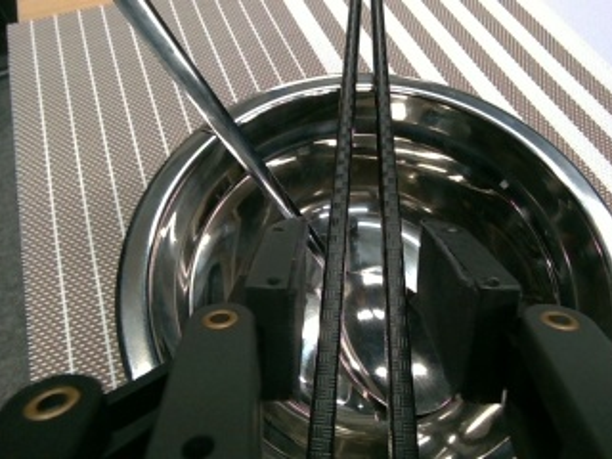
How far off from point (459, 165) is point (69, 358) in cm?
15.4

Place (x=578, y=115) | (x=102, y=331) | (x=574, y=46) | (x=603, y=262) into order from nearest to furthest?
1. (x=603, y=262)
2. (x=102, y=331)
3. (x=578, y=115)
4. (x=574, y=46)

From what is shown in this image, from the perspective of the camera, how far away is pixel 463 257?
0.265 feet

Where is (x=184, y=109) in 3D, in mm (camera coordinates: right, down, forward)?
(-60, -59, 207)

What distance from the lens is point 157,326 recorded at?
0.105m

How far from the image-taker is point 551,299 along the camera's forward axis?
12.3cm

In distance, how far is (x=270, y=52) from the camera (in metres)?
0.227

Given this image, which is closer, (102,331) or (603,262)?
(603,262)

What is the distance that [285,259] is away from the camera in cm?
8.2

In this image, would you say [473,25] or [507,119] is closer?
[507,119]

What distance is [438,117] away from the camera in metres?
0.141

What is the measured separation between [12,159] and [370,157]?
1.158m

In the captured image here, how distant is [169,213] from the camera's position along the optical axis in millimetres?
120

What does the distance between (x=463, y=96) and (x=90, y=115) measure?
6.79 inches

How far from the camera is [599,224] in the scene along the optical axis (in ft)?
0.372

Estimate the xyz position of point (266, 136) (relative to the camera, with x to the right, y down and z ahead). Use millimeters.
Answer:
(-13, -31, 140)

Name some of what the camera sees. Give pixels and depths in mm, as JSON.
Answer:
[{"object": "bowl", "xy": [534, 180], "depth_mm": 128}, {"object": "silver utensil handle", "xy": [199, 94], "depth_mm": 129}]

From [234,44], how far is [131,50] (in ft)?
0.182
